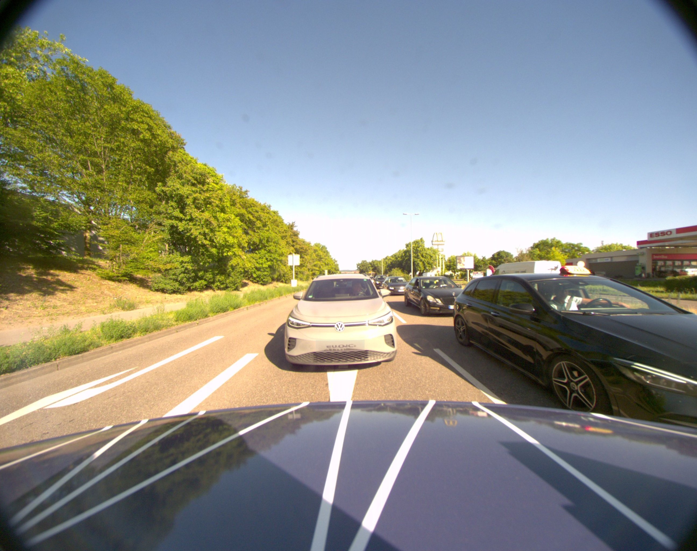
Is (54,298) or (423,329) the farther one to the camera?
(54,298)

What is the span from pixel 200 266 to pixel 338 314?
16036 mm

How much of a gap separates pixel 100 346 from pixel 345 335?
6.14 m

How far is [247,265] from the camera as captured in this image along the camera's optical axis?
2181cm

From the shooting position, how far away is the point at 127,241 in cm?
1447

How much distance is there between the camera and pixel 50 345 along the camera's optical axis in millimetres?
5789

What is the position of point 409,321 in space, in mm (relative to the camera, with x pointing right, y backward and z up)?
(2156, -8866, -1552)

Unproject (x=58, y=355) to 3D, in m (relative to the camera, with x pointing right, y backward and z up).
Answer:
(-5.57, -4.67, -1.47)

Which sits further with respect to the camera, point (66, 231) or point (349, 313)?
point (66, 231)

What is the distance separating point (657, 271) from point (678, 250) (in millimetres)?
3624

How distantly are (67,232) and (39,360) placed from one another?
1048 cm

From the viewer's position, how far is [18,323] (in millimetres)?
7461

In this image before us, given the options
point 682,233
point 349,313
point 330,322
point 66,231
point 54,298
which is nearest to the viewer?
point 330,322

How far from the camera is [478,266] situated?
64436 millimetres

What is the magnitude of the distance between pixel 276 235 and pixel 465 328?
28.9 m

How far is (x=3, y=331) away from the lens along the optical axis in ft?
22.7

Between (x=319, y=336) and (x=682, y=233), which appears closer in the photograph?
(x=319, y=336)

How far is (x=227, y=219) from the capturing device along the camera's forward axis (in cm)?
1688

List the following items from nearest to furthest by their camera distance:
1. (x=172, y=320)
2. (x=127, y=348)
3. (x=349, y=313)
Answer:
(x=349, y=313) → (x=127, y=348) → (x=172, y=320)

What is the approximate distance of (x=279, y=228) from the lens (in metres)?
34.2

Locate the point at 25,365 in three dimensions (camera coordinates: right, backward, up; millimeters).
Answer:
(-5488, -4138, -1477)

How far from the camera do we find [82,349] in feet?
16.8

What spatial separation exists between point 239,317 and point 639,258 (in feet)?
172
